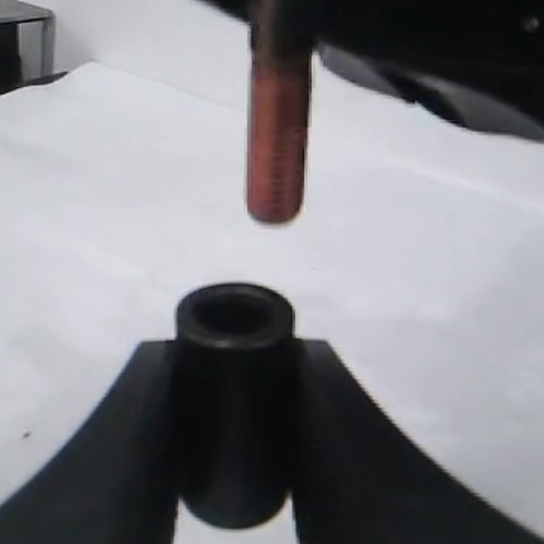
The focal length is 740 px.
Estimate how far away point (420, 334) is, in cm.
45.5
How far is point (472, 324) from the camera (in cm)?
47.8
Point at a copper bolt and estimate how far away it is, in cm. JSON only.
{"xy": [276, 150], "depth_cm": 11.1}
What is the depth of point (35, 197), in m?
0.537
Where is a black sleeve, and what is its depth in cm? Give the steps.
Location: (234, 426)
Opposite edges: (236, 283), (236, 528)
Apparent span = 528 − 283 = 245 px
Physical span ≈ 3.6 cm
Depth = focal length × physical span ÷ apparent span = 740 × 3.6 ÷ 245 = 10.9 cm
